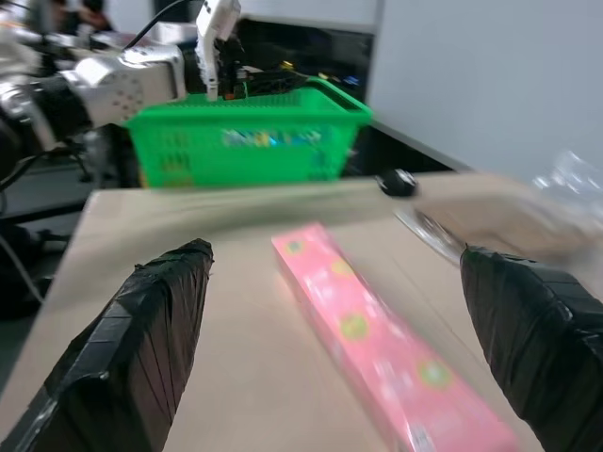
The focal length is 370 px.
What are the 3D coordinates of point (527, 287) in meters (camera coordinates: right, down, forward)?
(0.045, 0.012, 0.073)

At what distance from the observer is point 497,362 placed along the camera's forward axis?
81 millimetres

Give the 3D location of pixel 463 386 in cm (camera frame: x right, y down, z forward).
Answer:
(10.9, 10.5, 24.2)

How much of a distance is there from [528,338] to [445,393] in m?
0.198

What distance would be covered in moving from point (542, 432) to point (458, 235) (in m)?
0.419

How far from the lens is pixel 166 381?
0.069m

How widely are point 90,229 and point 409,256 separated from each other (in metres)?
0.411

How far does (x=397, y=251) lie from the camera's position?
0.475 m

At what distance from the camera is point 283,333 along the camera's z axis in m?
0.349

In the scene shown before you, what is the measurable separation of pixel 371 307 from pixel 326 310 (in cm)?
3.9

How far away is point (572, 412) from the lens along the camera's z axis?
6.1 centimetres

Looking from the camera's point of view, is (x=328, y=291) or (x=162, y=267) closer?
(x=162, y=267)

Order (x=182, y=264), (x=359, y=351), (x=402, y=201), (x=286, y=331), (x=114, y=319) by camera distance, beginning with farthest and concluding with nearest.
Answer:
(x=402, y=201) > (x=286, y=331) > (x=359, y=351) > (x=182, y=264) > (x=114, y=319)

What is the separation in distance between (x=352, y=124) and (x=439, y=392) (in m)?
0.462

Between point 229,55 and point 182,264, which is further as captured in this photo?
point 229,55

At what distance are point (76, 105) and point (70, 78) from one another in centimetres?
3.0

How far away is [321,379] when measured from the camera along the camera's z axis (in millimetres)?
307

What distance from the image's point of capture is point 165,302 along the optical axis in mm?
70

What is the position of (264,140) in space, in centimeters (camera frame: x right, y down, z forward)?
(-5.3, -13.8, 59.1)

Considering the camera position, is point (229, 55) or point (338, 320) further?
point (229, 55)

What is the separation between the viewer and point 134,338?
0.197 ft

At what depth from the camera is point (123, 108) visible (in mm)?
380

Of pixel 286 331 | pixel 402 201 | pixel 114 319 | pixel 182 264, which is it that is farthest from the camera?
pixel 402 201
